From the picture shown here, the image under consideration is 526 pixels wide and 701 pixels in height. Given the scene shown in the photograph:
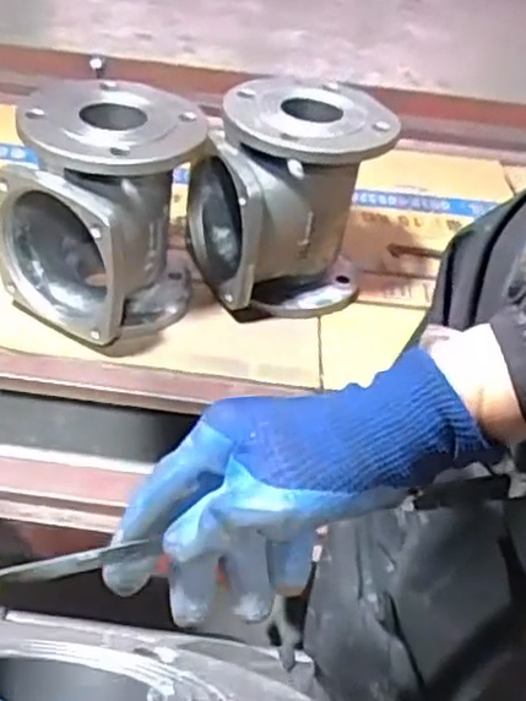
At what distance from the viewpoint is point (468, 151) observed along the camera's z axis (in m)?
1.40

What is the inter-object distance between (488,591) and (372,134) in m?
0.50

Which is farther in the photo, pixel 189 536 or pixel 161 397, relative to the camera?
pixel 161 397

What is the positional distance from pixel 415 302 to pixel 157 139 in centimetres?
37.0

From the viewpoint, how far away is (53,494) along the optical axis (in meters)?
0.66

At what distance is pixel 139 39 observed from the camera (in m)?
2.08

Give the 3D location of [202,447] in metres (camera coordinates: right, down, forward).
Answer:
(-0.027, 0.044, 0.357)

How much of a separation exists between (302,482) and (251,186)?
0.53 metres

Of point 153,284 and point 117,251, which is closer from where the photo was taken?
point 117,251

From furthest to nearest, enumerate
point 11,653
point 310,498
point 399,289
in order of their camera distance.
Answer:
point 399,289 > point 310,498 > point 11,653

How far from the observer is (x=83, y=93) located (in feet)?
2.63

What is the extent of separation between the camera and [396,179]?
1321 mm

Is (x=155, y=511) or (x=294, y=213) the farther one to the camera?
(x=294, y=213)

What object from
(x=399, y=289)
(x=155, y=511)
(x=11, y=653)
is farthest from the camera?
(x=399, y=289)

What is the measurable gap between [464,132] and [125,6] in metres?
1.10

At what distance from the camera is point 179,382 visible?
2.616 feet

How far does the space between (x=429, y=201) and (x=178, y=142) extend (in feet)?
1.62

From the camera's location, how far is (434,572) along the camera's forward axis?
0.47m

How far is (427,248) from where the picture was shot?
108.0 centimetres

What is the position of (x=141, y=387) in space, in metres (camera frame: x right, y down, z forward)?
(-0.120, 0.037, 0.786)

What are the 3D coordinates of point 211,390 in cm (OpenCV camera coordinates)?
(-5.2, 4.0, 80.0)

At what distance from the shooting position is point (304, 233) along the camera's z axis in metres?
0.86

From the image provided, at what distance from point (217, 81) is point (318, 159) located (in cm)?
66.9
